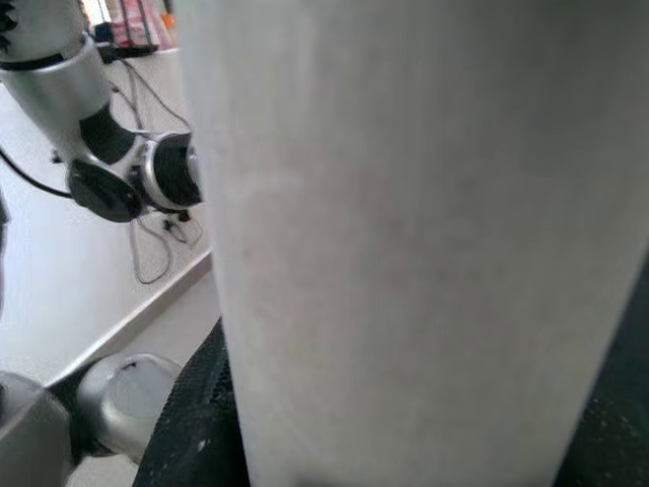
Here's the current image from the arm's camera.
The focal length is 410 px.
> Checking: how far is the spot at (231, 437) from the leg located at (407, 245)?
approximately 43mm
> Quick one: depth of the leg located at (407, 245)?
approximately 46mm
> Work out how far the spot at (382, 446) is from the camera's viewpoint.
approximately 58mm
> What's the distance between the spot at (413, 416) and the spot at (524, 406)?
approximately 15mm
> The spot at (413, 416) — depth?
approximately 56mm
> In this picture, how far from the camera is the spot at (231, 437)?
approximately 65mm
